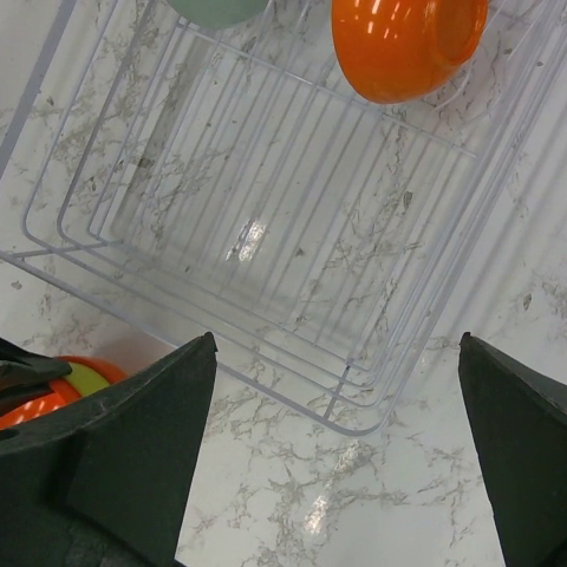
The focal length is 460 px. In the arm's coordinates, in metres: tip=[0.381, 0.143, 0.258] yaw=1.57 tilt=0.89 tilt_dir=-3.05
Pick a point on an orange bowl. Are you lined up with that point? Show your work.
Orange bowl: at (399, 47)
Spot straight below the gripper: (371, 315)
Offset right in the picture ≈ 0.024 m
Offset up in the picture ≈ 0.167 m
Picture right, in the arm's axes = (cos(yaw), sin(yaw)) = (cos(1.57), sin(1.57)) = (0.001, 1.000)
Picture up, in the arm's axes = (-sin(yaw), cos(yaw)) = (-1.000, 0.001)
Move = offset right · picture right + offset up · picture up = 0.024 · (0.001, 1.000) + 0.167 · (-1.000, 0.001) = (-0.167, 0.024) m
Target = tip + move = (0.381, 0.143) + (-0.167, 0.024) = (0.214, 0.167) m
Length of the move = √((-0.167)² + 0.024²) = 0.169 m
Lined up (within 0.02 m)? 0.169 ≥ 0.02, so no
